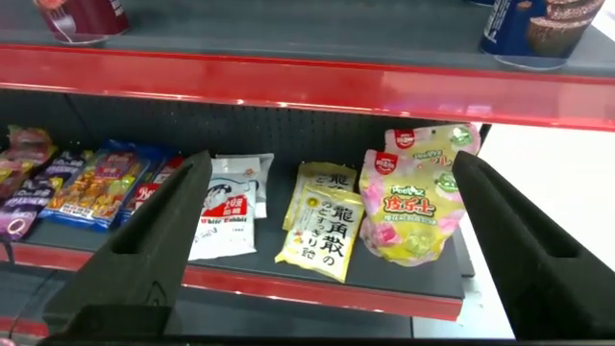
Q1. Would a 8.9 in slot accommodate the yellow packet at 322,226 widthwise?
A1. yep

Q2. how wide the green packet at 417,196 is? Roughly is fine.
A2. ~6 in

Q3. Is the green packet at 417,196 farther from the camera than the yellow packet at 322,226, or is it the other way around?
A3. the yellow packet

